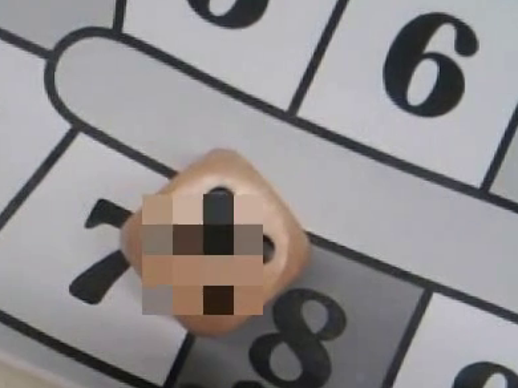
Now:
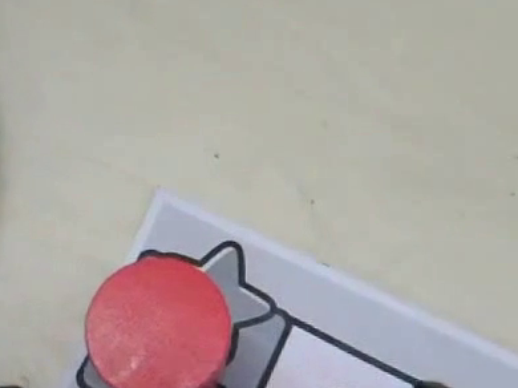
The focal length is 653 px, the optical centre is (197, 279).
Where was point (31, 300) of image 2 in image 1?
out of view
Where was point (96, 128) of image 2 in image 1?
out of view
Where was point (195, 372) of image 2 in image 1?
out of view
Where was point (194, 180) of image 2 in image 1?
out of view
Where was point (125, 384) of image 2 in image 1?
out of view
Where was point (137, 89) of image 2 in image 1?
out of view
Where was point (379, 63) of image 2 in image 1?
out of view
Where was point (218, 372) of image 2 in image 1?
out of view
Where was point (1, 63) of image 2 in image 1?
out of view
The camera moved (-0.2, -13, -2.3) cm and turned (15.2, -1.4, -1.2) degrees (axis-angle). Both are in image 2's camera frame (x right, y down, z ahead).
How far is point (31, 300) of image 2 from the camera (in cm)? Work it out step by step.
In image 1: out of view, so can't triangulate
Estimated depth: about 20.8 cm
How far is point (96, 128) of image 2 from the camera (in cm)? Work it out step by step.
In image 1: out of view, so can't triangulate
Estimated depth: about 22.2 cm
